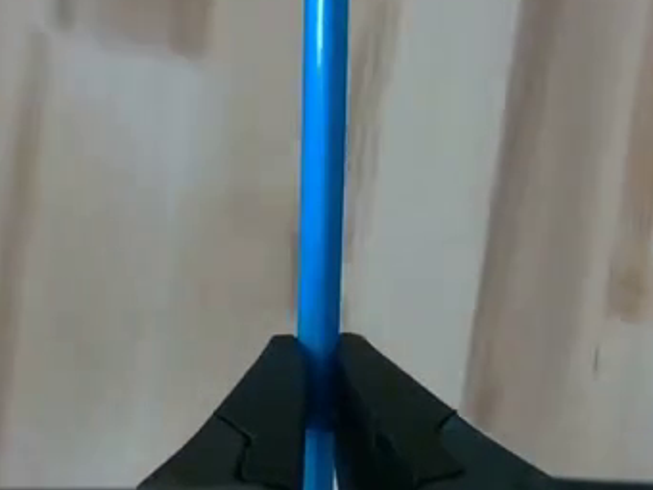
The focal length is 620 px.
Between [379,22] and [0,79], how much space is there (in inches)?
3.90

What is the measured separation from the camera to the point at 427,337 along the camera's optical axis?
179 mm

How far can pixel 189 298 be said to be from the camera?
0.518 ft

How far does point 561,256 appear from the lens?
19.1cm

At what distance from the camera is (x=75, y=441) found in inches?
5.90

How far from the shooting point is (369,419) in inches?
2.94

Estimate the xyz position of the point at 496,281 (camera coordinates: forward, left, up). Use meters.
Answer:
(0.185, -0.048, -0.011)

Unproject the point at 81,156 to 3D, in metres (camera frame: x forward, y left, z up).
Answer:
(0.149, 0.061, 0.022)

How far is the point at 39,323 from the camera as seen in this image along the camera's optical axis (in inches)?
5.78

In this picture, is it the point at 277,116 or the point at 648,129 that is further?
the point at 648,129

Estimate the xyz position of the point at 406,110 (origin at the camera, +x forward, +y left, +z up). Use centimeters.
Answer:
(17.5, -2.1, 3.7)

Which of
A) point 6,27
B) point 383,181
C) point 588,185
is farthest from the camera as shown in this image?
point 588,185

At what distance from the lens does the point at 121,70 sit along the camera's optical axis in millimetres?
152

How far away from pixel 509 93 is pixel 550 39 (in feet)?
0.068

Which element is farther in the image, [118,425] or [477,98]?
[477,98]

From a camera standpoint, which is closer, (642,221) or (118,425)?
(118,425)

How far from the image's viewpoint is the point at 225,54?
0.160 m

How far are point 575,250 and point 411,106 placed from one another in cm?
6.6

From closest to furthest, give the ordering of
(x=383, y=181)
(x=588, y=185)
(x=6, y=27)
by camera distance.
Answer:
(x=6, y=27) < (x=383, y=181) < (x=588, y=185)

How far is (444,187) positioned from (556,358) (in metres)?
0.062

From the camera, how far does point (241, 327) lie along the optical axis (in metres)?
0.162

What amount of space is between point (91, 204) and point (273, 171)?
1.87 inches

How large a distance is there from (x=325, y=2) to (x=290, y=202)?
0.246 feet
